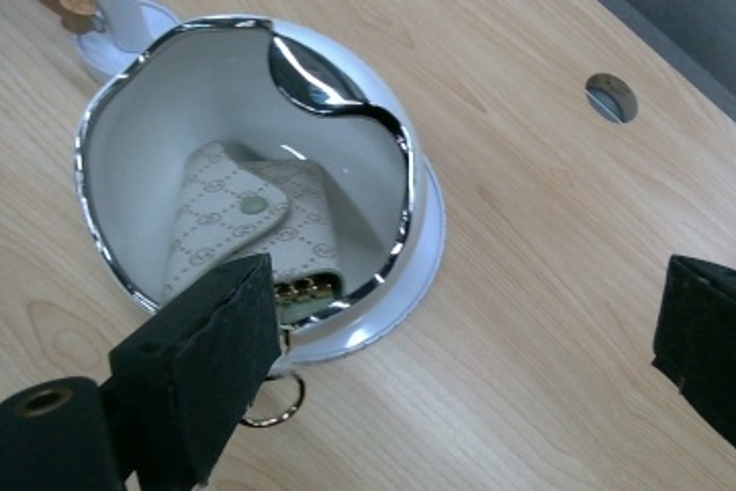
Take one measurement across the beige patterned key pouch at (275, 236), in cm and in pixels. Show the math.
True size ≈ 6.5 cm
Edge pixels: (176, 220), (336, 247)
Size in the image = √((336 − 176)² + (247 − 220)²) = 162 px
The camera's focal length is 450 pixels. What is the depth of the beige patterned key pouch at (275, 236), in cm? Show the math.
Depth = focal length × true size / size in the image = 450 × 6.5 / 162 = 18.1 cm
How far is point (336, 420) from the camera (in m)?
0.230
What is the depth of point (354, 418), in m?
0.233
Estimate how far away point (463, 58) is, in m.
0.337
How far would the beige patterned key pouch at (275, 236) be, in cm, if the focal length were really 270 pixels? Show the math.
Depth = focal length × true size / size in the image = 270 × 6.5 / 162 = 10.8 cm
